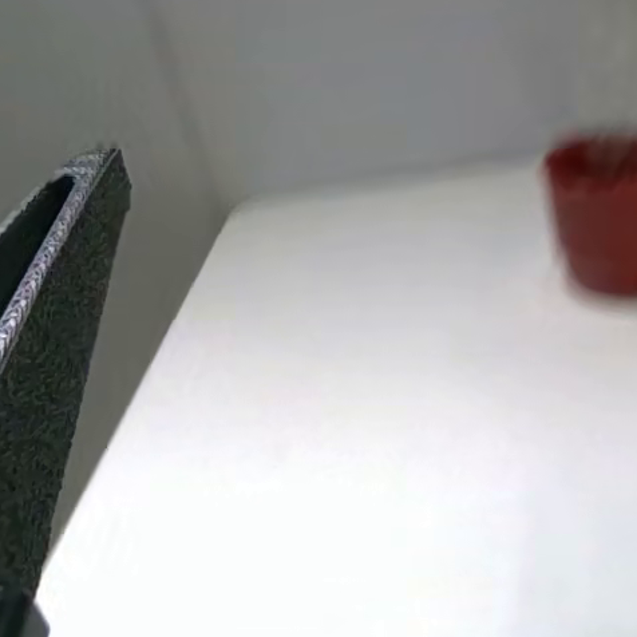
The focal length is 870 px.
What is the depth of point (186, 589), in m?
0.43
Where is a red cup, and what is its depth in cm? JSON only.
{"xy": [612, 253], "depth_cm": 53.9}
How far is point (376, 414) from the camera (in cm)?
51.6
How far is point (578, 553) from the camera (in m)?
0.40
